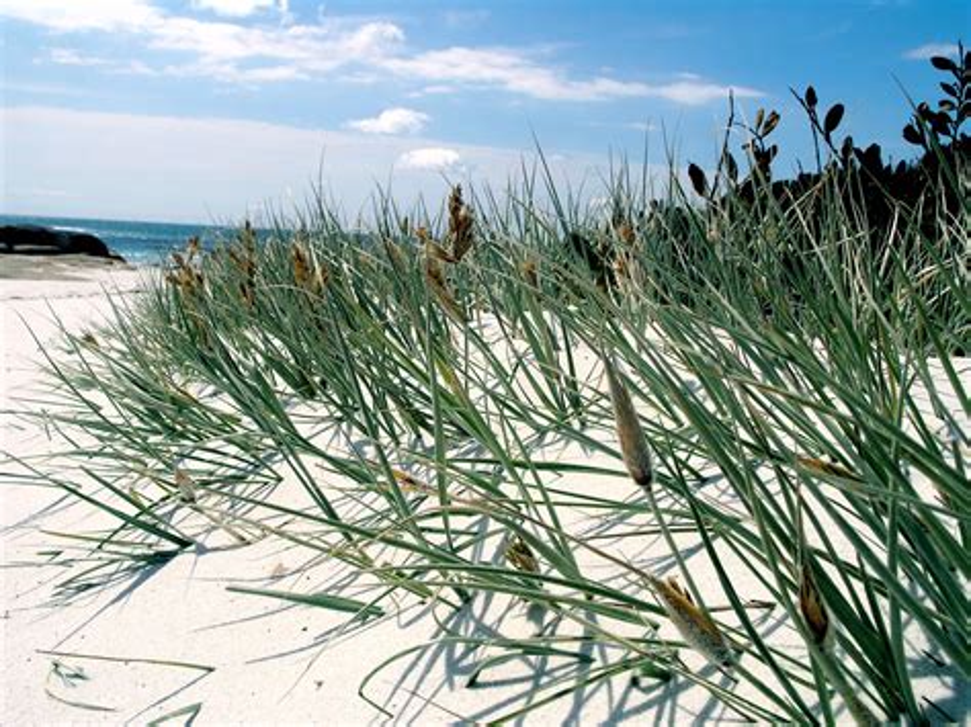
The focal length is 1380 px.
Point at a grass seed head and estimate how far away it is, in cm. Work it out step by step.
Pixel: (629, 431)
Endpoints: (605, 357), (646, 488)
Span in pixels = √((646 − 605)² + (488 − 357)²) = 137 px
True span ≈ 12.0 cm
Distance = focal length × true span / span in pixels = 1380 × 12.0 / 137 = 120.9 cm
